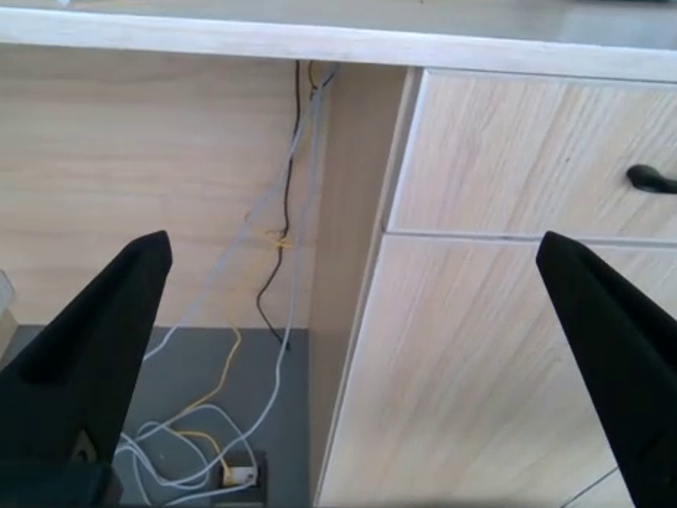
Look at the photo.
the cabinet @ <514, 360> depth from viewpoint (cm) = 51.3
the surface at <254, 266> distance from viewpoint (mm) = 1071
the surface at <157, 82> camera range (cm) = 77.3
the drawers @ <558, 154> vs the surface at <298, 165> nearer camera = drawers @ <558, 154>
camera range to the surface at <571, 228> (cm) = 40.0
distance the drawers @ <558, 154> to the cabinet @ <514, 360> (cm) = 25.3
